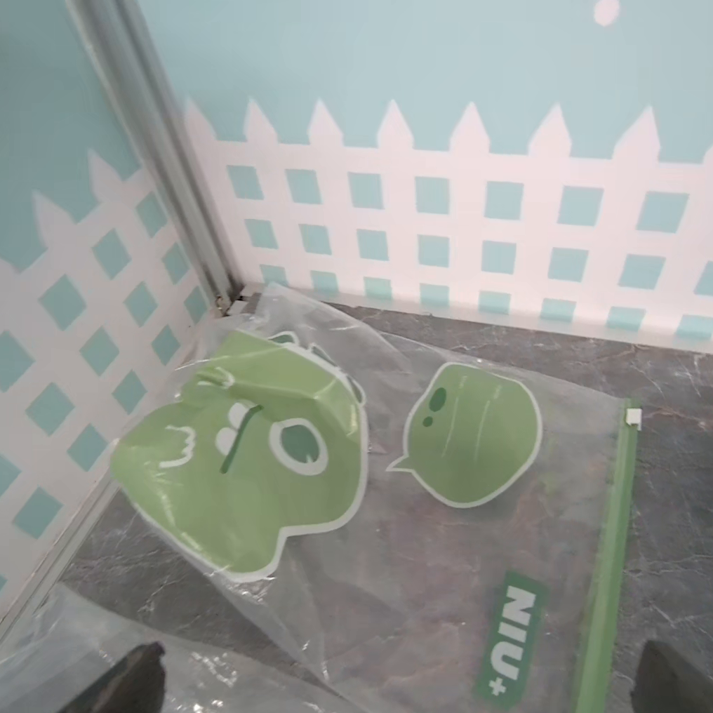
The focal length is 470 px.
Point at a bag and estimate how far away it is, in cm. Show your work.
Pixel: (388, 486)
Endpoints: (323, 678), (516, 370)
Span in the image = √((516 - 323)² + (678 - 370)²) = 363 px
Physical span ≈ 25.5 cm
Depth = focal length · physical span / span in the image = 470 · 25.5 / 363 = 33.0 cm
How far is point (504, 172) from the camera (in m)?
0.371
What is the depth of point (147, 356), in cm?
45.2
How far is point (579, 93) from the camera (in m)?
0.322
